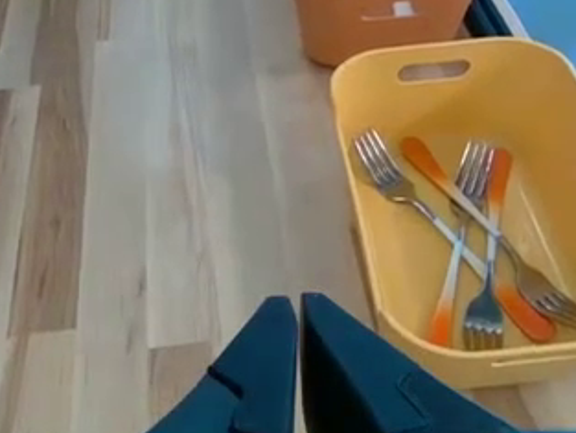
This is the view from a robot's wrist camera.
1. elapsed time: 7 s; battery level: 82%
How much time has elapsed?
7 s
2. What's the depth to the yellow bin @ x=503, y=218? Roughly is fine.
About 399 mm.
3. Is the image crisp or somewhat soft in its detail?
Somewhat soft
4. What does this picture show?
Several forks with orange and white handles lie in a yellow plastic bin on a wood-look surface, with dark gripper jaws at the bottom edge and part of an orange container at the top.
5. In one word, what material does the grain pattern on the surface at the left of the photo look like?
Wood
